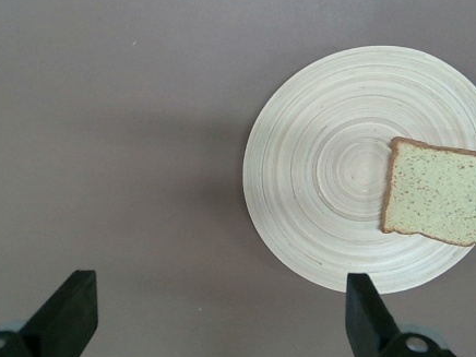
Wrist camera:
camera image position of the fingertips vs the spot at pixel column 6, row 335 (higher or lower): higher
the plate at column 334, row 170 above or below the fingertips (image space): above
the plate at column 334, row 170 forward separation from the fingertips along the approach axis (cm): 35.1
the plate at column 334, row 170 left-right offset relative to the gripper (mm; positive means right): 113
